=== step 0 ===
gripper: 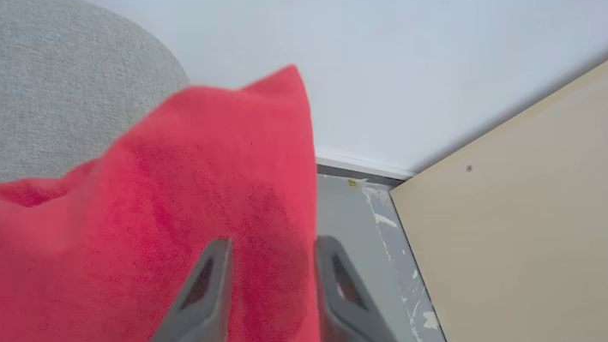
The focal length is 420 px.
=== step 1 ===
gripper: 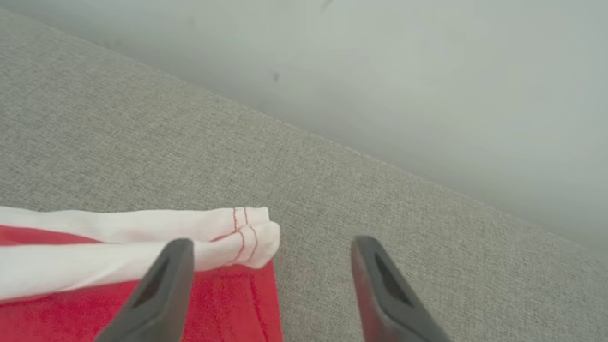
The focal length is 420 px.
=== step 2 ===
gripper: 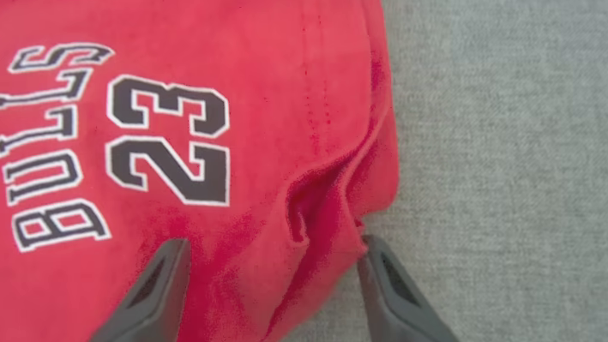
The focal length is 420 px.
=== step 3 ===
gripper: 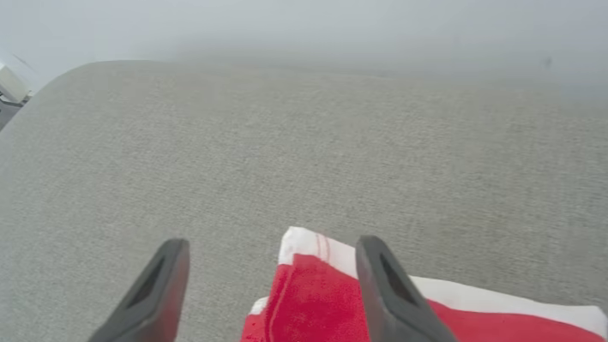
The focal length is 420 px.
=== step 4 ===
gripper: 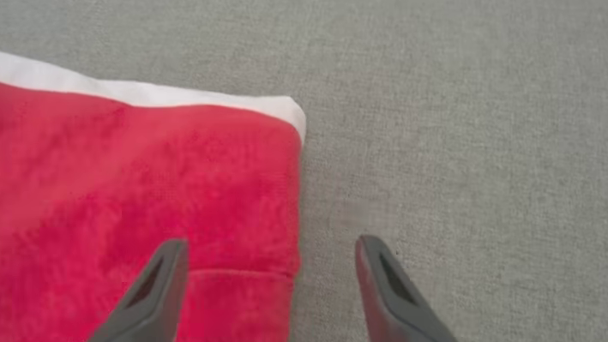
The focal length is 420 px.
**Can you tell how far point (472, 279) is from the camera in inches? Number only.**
6.4

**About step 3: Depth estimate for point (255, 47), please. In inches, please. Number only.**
23.4

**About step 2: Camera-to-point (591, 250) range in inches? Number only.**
4.4

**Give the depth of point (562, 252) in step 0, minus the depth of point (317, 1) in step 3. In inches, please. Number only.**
10.2

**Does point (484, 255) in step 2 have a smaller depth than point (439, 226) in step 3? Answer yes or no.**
yes

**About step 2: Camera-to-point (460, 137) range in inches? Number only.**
5.1

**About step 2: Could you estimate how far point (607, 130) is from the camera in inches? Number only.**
4.9

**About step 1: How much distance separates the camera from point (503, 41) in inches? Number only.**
12.9

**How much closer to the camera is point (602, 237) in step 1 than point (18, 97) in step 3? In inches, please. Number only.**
24.6

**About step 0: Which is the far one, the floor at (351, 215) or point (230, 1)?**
floor at (351, 215)

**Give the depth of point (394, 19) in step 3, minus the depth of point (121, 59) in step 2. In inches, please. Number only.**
13.4

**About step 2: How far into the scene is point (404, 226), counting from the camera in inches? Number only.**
4.7

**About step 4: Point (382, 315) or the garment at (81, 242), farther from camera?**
garment at (81, 242)

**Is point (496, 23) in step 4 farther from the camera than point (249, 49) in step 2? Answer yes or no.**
yes

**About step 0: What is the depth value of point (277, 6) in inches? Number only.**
21.2

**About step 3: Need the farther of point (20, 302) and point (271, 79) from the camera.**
point (271, 79)

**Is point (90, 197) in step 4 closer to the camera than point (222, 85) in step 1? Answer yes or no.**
yes

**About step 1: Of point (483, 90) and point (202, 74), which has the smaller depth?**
point (483, 90)

